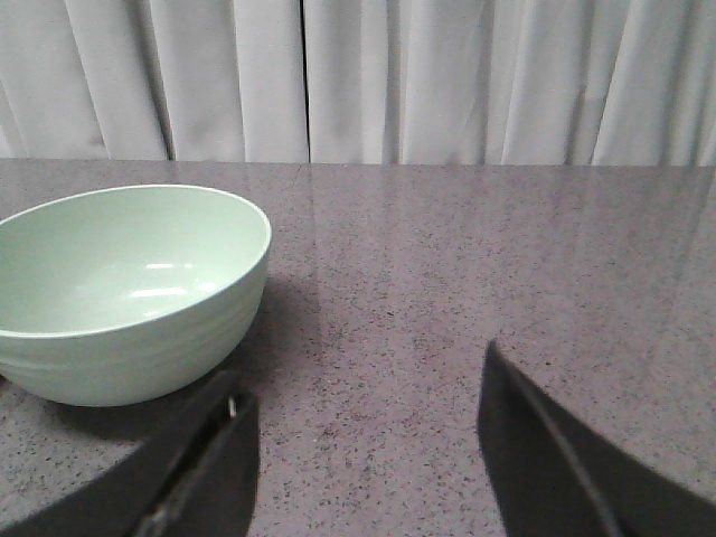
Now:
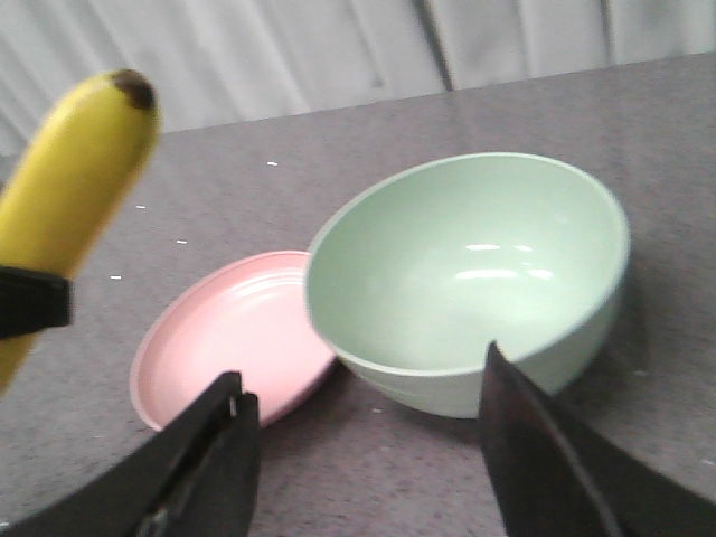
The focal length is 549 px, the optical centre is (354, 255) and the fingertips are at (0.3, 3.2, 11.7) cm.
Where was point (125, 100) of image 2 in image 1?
out of view
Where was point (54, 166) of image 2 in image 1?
out of view
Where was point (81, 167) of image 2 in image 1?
out of view
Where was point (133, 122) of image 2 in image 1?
out of view
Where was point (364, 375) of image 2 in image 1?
out of view
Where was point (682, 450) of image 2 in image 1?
[295, 421]
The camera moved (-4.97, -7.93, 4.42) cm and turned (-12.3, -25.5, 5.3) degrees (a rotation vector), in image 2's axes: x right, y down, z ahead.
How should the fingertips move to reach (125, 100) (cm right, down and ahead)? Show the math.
In image 1: out of view, so can't triangulate
Depth by eye ≈ 19.7 cm
Right of the camera = (x − centre x) × depth / focal length = (125 − 354) × 19.7 / 549 = -8.2 cm
Down from the camera = (y − centre y) × depth / focal length = (100 − 255) × 19.7 / 549 = -5.6 cm
Offset = (right, down, depth) − fingertips = (-8.2, -5.6, 19.7) − (0.3, 3.2, 11.7) = (-8.5, -8.8, 8.0) cm
Between the fingers? no
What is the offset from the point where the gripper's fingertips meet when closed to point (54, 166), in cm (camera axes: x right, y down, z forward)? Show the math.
In image 1: out of view, so can't triangulate
Depth by eye ≈ 20.6 cm
Right of the camera ≈ -11.1 cm
Down from the camera ≈ -3.3 cm
Offset = (right, down, depth) − fingertips = (-11.1, -3.3, 20.6) − (0.3, 3.2, 11.7) = (-11.4, -6.5, 8.9) cm
Between the fingers? no
